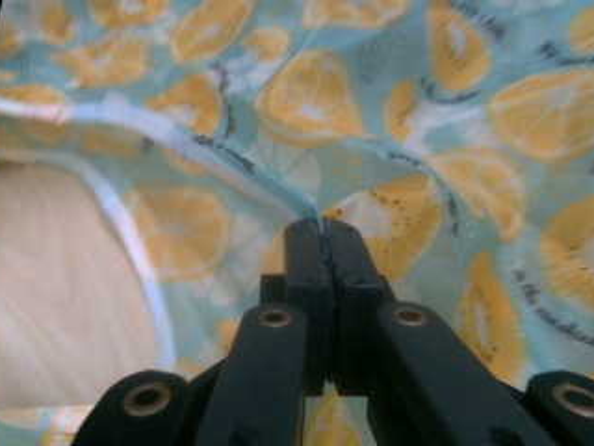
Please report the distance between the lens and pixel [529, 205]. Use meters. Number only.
0.169

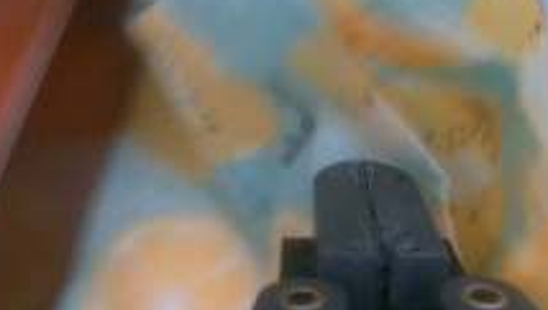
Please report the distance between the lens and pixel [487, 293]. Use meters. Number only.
0.069

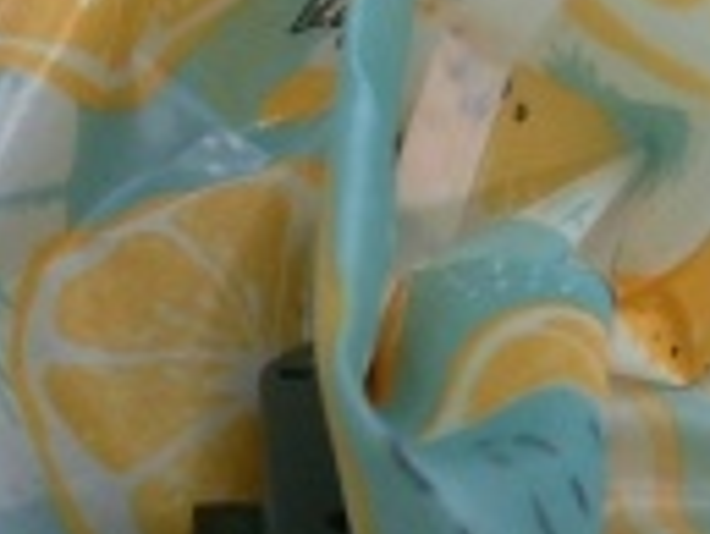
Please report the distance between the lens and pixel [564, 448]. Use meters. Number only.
0.084

